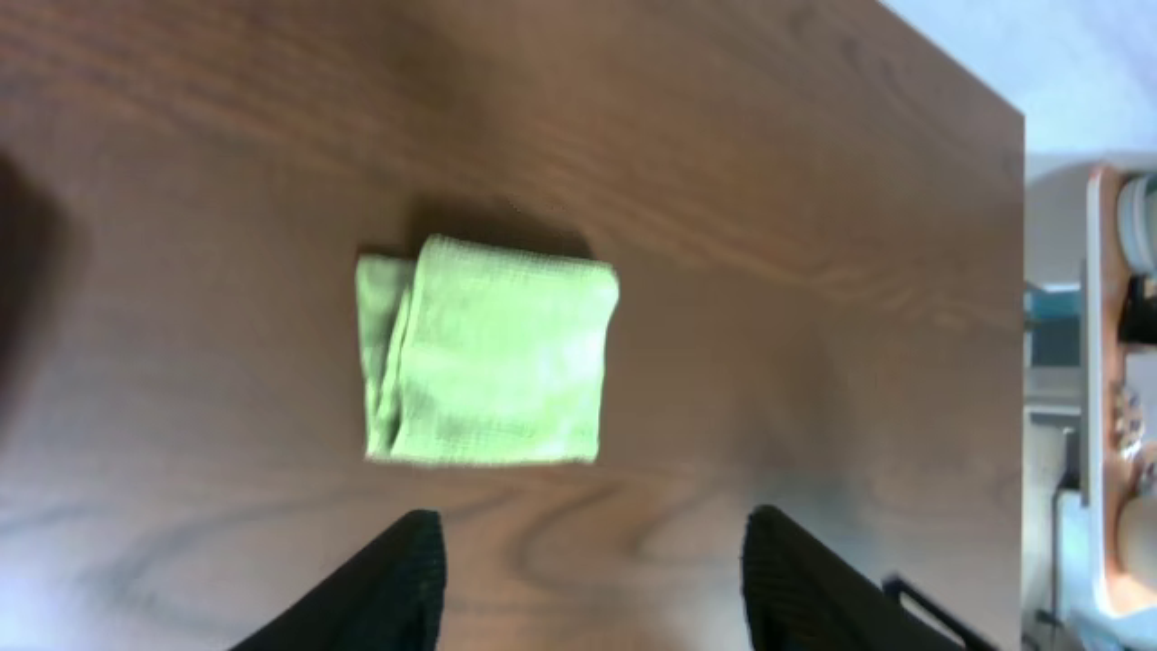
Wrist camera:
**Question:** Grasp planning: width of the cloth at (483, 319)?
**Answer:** ~13.9 centimeters

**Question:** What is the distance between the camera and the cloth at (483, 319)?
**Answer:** ~31.8 centimeters

